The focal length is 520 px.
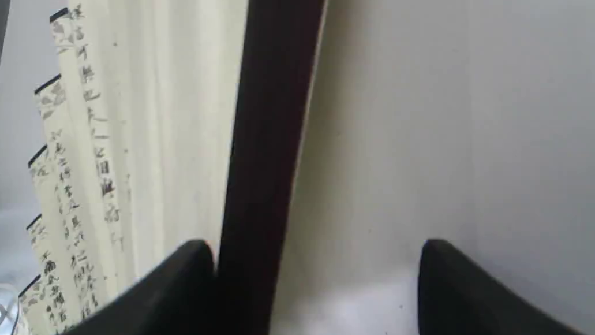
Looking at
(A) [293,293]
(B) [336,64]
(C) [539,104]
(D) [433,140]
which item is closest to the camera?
(C) [539,104]

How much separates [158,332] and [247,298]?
0.111ft

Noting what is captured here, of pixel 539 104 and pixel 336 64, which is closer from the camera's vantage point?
pixel 539 104

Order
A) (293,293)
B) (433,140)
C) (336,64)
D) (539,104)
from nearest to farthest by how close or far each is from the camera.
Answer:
(539,104) < (433,140) < (336,64) < (293,293)

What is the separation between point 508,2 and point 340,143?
0.059 m

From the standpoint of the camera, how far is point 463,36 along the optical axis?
0.107 m

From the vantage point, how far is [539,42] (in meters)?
0.095

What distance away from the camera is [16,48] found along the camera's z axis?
0.432 metres

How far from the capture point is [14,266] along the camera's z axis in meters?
0.642

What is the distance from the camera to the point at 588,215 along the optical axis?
0.312 feet

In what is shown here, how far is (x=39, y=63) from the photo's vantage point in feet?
1.256

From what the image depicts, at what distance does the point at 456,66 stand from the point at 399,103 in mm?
18

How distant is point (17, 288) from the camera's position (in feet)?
2.148

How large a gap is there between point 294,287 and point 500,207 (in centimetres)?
8.4

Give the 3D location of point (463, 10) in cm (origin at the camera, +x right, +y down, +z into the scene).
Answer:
(3.4, -3.2, 10.6)

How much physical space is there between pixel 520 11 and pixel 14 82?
1.530 feet

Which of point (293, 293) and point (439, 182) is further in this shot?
point (293, 293)

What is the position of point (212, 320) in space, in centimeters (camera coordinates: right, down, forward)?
(-1.9, 3.4, 11.7)

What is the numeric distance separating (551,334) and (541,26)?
0.054 m

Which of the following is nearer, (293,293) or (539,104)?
(539,104)

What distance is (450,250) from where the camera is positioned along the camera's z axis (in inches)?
4.27

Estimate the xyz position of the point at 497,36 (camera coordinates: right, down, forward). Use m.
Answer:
(0.039, -0.026, 0.101)

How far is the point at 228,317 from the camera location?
0.118 meters
